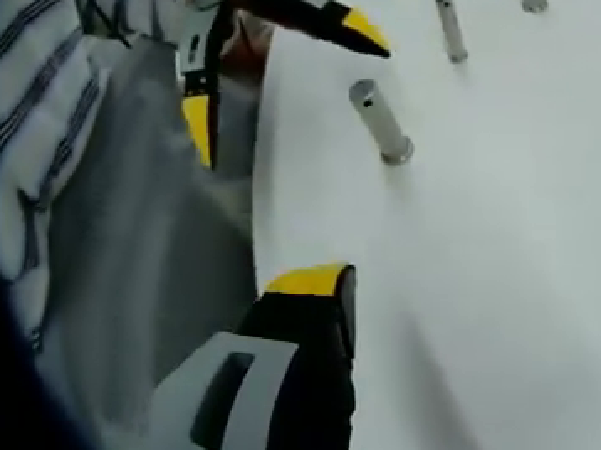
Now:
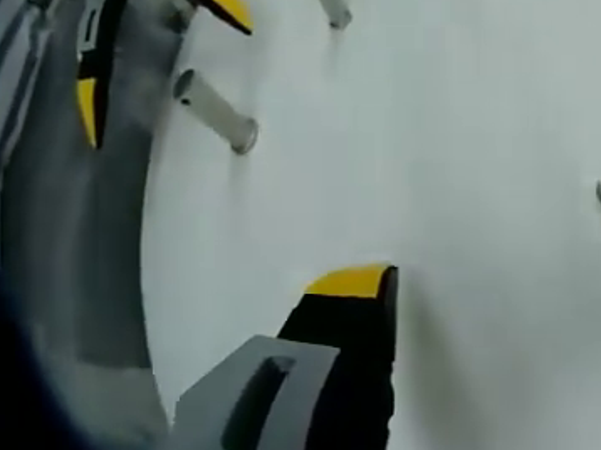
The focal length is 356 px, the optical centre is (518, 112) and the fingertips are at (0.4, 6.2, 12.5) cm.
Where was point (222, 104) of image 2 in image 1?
[388, 113]
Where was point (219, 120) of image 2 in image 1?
[383, 128]
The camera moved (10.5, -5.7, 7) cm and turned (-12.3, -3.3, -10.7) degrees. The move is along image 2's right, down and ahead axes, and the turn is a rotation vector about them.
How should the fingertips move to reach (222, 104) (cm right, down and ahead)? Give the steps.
Match in image 1: (388, 113)
Lens distortion: too large to triangulate
Estimated depth ≈ 15.9 cm
Right of the camera ≈ -17.9 cm
Down from the camera ≈ -0.5 cm
From the fingertips = (right, down, depth) − fingertips = (-17.9, -0.5, 15.9) − (0.4, 6.2, 12.5) = (-18.3, -6.7, 3.4) cm
Is that point where the fingertips would close? no
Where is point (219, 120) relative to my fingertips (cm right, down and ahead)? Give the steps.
Match in image 1: (383, 128)
Lens distortion: too large to triangulate
Estimated depth ≈ 15.4 cm
Right of the camera ≈ -17.6 cm
Down from the camera ≈ 0.4 cm
From the fingertips = (right, down, depth) − fingertips = (-17.6, 0.4, 15.4) − (0.4, 6.2, 12.5) = (-18.0, -5.8, 2.9) cm
Is that point where the fingertips would close? no
